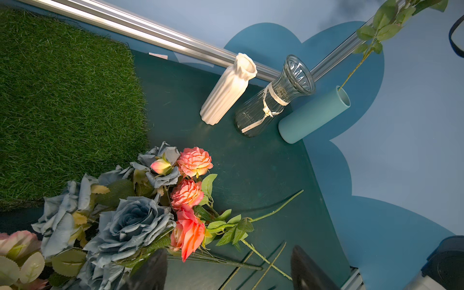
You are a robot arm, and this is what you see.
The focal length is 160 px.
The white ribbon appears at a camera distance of 41 centimetres.
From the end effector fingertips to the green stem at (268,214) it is 38 centimetres.
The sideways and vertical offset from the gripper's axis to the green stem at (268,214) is 11 centimetres to the right and 24 centimetres down.
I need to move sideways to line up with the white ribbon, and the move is 10 centimetres to the right.
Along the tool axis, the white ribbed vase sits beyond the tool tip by 30 centimetres.
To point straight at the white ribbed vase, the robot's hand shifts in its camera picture up.
